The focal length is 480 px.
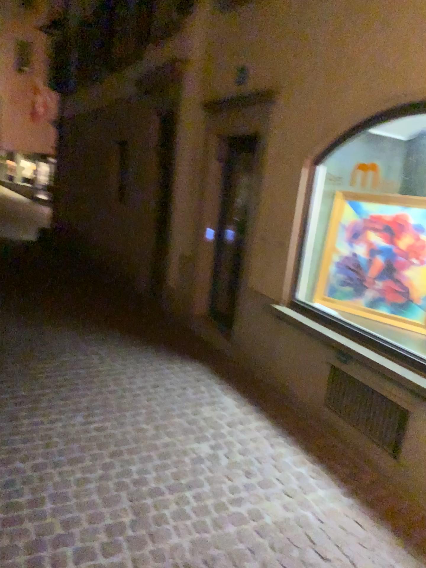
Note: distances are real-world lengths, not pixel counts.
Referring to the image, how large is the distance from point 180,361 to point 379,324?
1.87 metres

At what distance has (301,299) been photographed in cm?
375

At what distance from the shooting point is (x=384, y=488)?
2650mm

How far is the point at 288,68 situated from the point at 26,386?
3.22 metres

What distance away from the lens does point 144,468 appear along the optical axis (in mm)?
2688

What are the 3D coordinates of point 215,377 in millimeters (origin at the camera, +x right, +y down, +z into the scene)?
(26, 845, 4039)

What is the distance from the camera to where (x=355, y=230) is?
3.65 meters

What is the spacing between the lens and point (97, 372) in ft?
13.1

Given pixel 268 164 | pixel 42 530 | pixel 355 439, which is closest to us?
pixel 42 530

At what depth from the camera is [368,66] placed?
2990 millimetres

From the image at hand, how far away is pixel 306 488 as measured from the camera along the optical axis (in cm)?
260

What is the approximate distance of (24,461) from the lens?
105 inches

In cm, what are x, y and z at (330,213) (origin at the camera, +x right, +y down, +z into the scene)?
(93, -51, 372)

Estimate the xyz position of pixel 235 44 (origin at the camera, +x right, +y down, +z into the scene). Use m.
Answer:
(0.23, -2.29, 4.66)

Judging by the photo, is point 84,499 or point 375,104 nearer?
point 84,499

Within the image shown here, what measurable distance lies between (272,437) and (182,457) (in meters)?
0.64

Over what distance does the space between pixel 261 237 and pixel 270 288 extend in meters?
0.48

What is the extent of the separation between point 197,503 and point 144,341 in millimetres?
2602

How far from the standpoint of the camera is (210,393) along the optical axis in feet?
12.2

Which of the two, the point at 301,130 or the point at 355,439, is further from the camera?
the point at 301,130

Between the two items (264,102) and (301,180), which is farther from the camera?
(264,102)

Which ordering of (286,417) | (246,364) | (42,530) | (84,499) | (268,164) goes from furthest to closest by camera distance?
(246,364), (268,164), (286,417), (84,499), (42,530)

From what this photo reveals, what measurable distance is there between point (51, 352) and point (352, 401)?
2.73 m
